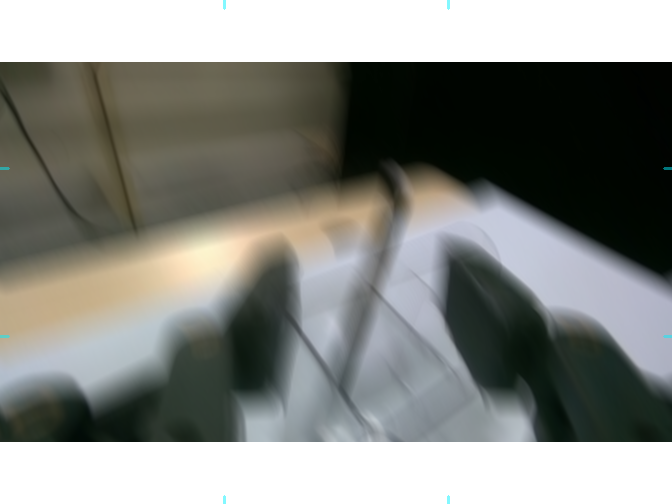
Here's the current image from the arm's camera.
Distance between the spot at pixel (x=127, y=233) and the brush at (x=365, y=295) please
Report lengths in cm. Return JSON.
{"value_cm": 143.3}
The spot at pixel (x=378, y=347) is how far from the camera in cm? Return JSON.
{"value_cm": 18.8}
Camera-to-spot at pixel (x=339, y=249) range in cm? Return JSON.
{"value_cm": 33.2}
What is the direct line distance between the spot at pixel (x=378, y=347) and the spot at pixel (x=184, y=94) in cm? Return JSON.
{"value_cm": 130.4}
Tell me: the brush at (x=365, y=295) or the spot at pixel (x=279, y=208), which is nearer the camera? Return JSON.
{"value": "brush at (x=365, y=295)"}
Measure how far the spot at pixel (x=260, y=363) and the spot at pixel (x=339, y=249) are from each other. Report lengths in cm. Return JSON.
{"value_cm": 26.0}
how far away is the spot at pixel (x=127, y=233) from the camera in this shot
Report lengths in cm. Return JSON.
{"value_cm": 132.0}
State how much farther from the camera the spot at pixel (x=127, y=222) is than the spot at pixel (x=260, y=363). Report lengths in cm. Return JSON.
{"value_cm": 126.4}
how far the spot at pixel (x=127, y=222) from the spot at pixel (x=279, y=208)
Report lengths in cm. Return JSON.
{"value_cm": 63.5}
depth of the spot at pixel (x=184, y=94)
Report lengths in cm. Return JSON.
{"value_cm": 119.9}
